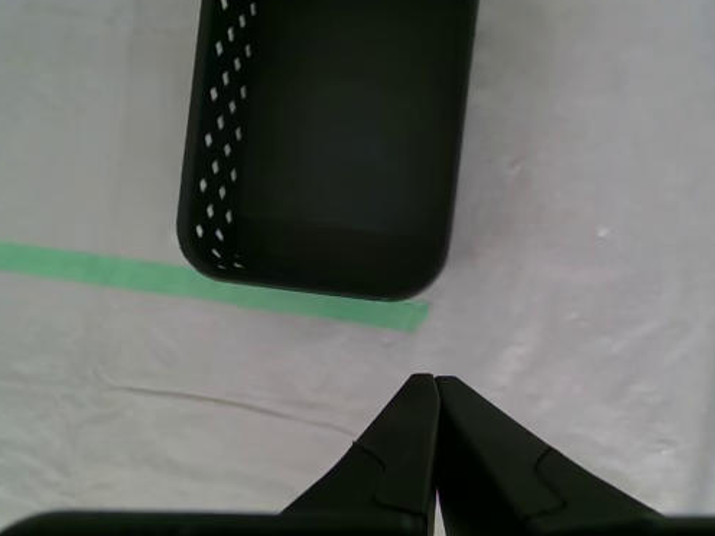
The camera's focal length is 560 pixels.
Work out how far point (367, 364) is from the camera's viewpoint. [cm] 32
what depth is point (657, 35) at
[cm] 30
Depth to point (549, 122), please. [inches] 12
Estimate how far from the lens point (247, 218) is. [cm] 34
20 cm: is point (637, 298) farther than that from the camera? yes
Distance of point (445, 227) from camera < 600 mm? yes
